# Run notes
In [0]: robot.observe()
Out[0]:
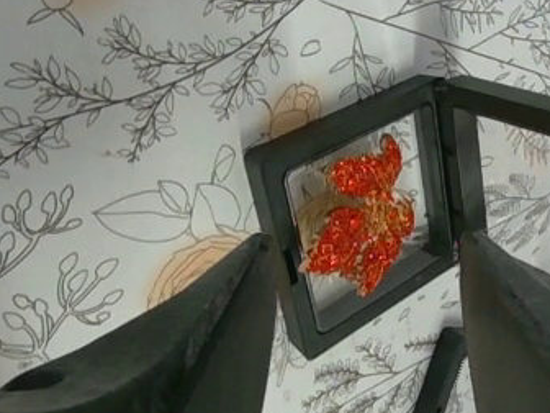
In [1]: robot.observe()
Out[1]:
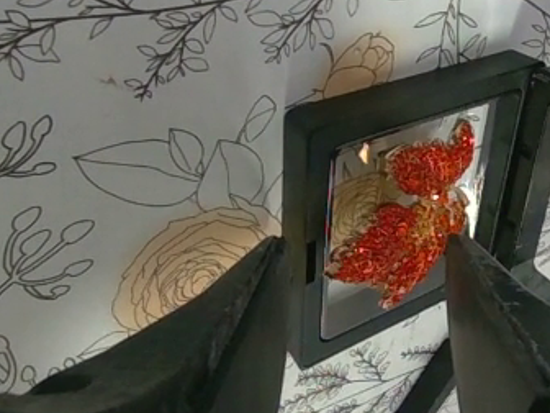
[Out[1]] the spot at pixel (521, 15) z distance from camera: 17 centimetres
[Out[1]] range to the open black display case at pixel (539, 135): 17 centimetres
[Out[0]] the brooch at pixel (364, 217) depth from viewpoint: 20 centimetres
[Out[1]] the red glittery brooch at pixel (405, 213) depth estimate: 16 centimetres
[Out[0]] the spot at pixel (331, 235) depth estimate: 20 centimetres
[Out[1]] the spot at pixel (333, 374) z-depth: 21 centimetres
